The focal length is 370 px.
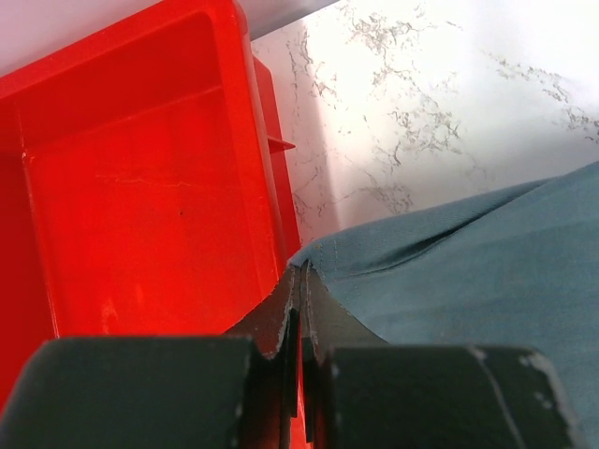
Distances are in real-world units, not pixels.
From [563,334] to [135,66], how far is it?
0.295 meters

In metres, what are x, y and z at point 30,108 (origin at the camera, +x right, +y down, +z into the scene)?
(-0.191, -0.081, 0.252)

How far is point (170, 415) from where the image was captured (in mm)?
30

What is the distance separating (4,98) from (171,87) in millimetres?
104

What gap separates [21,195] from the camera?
0.330m

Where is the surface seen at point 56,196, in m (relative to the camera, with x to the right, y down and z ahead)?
(-0.224, -0.026, 0.327)

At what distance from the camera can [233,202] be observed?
26.4 cm

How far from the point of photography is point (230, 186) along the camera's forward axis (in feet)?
0.867

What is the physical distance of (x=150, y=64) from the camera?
21.9cm

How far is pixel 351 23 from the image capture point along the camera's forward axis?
230mm

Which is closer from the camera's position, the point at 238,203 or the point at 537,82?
the point at 537,82

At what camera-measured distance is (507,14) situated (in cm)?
20.0

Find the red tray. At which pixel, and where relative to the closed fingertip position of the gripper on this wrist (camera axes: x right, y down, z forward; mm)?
(140, 206), offset (-130, -34, 145)

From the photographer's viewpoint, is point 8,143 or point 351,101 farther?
point 8,143

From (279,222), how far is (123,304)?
0.203 metres

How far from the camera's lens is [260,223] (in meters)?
0.175

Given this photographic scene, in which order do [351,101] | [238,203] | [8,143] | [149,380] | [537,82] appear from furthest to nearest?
1. [8,143]
2. [238,203]
3. [351,101]
4. [537,82]
5. [149,380]

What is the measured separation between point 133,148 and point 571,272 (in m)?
0.311
